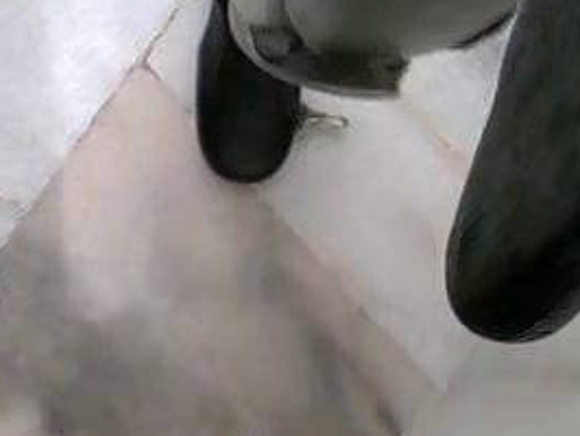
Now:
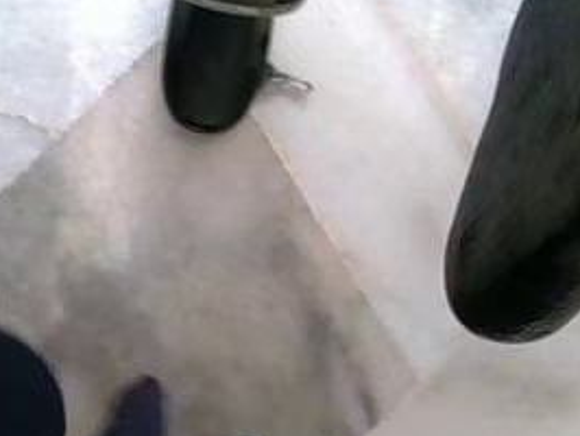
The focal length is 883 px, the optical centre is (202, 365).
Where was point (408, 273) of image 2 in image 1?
[406, 279]
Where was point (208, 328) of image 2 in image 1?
[213, 369]
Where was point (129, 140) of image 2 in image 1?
[102, 197]
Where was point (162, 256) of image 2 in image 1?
[155, 305]
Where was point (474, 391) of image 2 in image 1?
[495, 386]
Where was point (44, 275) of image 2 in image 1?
[41, 345]
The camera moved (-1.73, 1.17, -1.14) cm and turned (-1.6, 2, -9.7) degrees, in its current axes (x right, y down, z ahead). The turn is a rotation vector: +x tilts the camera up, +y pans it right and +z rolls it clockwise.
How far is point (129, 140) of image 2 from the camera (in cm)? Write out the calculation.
Match in image 1: (102, 197)
Lens distortion: small
With the camera's turn undone = (102, 197) rotated by (1.6, -2, 9.7) degrees = (102, 153)
Parallax in x = 102 − 129 = -27 px
Pixels from centre = 102 − 202 = -100 px
Depth = (focal length × move right − pixels from centre × move ahead) ÷ parallax = (883 × (-1.73) − (-100) × (-1.14)) ÷ (-27) = (-1527.59 − 114) ÷ (-27) = -1641.59 ÷ (-27) = 60.8 cm
